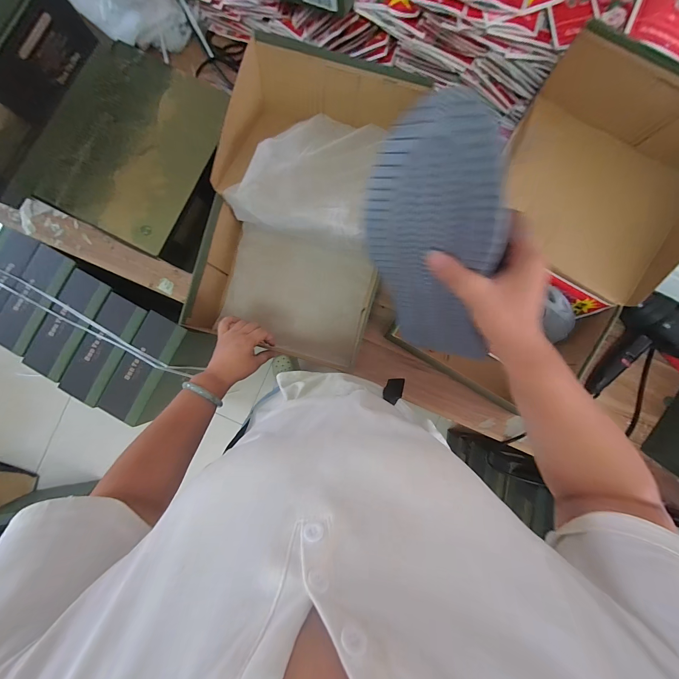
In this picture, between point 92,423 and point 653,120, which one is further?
point 92,423

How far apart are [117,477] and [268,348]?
28.2 centimetres

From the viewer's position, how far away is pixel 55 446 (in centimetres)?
140.8

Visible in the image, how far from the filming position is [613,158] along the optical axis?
1.911 feet

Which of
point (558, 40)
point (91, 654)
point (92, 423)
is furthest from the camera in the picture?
point (92, 423)

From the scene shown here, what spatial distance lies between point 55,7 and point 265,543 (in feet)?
2.53

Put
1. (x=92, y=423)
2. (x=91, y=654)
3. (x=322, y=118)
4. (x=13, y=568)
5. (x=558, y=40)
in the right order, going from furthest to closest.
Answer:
(x=92, y=423) → (x=322, y=118) → (x=558, y=40) → (x=13, y=568) → (x=91, y=654)

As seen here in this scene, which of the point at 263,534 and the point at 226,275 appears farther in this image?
the point at 226,275

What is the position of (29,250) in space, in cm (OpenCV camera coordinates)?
(-94.5, -27.1, 91.4)

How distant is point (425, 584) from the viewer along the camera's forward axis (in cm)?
16.8

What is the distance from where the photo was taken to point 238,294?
2.114 ft

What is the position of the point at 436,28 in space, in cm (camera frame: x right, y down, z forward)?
(16.4, -52.5, 50.6)

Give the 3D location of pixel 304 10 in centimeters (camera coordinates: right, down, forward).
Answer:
(-6.6, -62.9, 57.3)

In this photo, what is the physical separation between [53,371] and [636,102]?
147.1cm

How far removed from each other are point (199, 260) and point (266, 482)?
46.3 centimetres

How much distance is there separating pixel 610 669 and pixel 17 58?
88.9cm

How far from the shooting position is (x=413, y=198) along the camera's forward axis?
0.24m

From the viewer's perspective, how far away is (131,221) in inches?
20.85

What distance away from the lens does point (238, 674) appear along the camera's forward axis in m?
0.13

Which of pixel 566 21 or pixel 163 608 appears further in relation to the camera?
pixel 566 21

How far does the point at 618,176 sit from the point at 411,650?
0.83 metres

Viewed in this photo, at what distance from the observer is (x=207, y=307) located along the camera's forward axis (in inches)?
24.01

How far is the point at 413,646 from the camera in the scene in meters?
0.14
